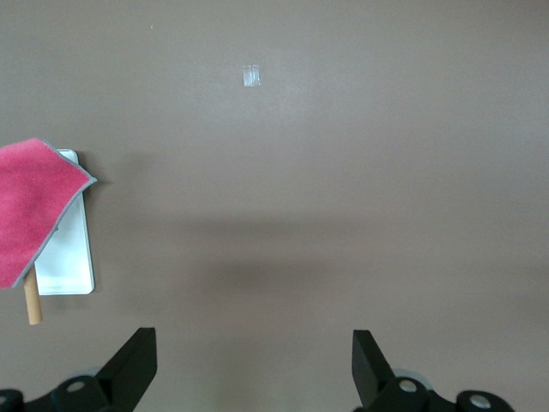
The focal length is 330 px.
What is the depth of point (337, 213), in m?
0.548
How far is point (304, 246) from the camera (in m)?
0.558
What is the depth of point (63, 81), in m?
0.502
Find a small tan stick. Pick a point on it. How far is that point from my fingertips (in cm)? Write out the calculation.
Where the fingertips would meet: pixel (256, 335), depth: about 16.4 cm
Small tan stick: pixel (33, 303), depth: about 46.2 cm
Ahead = object depth - fingertip depth = 46.2 - 16.4 = 29.8 cm
Right of the fingertips: about -33.1 cm
Down from the fingertips: about 6.9 cm
Straight-line distance = sqrt(ahead^2 + right^2 + down^2) = sqrt(29.8^2 + (-33.1)^2 + 6.9^2) = 45.1 cm
